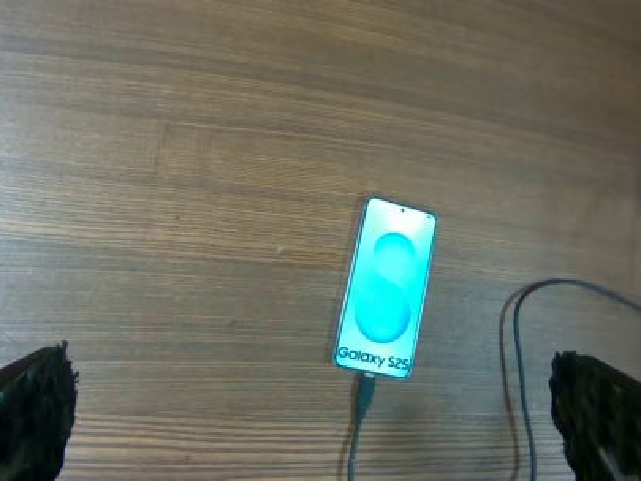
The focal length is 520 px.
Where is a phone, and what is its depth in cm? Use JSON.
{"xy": [394, 246], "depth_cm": 44.7}
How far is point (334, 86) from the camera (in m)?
0.46
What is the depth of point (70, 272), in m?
0.38
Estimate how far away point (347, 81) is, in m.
0.47
